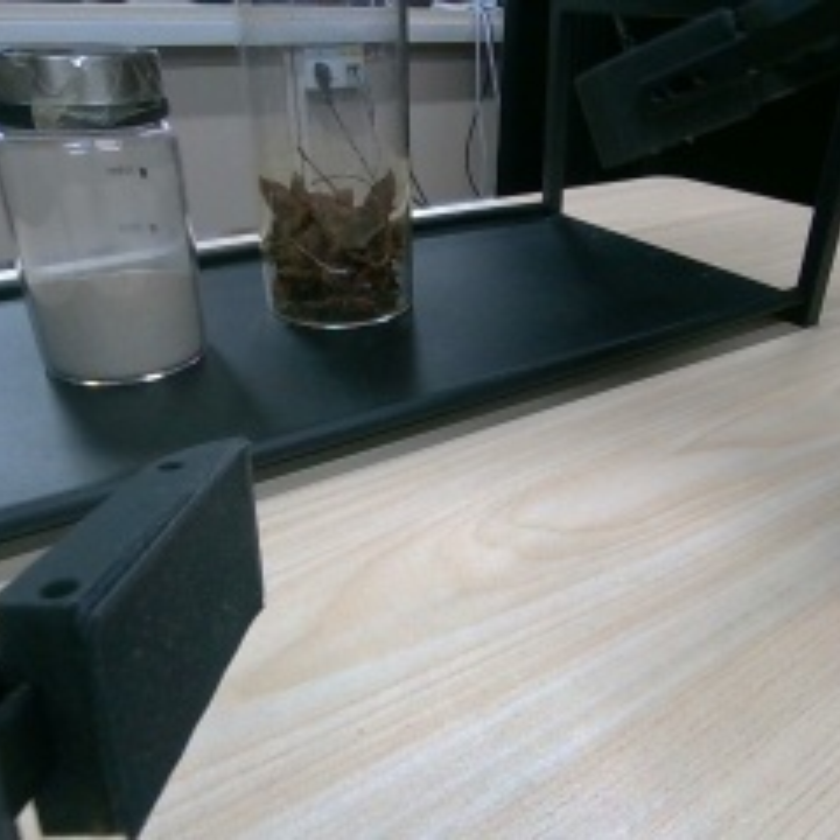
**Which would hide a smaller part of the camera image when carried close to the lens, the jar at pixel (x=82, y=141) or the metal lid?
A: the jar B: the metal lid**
B: the metal lid

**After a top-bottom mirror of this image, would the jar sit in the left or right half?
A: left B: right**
A: left

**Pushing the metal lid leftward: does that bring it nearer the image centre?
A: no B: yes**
A: no

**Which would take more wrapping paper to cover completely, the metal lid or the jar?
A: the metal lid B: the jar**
B: the jar

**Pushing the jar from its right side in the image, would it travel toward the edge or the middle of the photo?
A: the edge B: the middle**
A: the edge

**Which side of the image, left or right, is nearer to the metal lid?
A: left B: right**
A: left

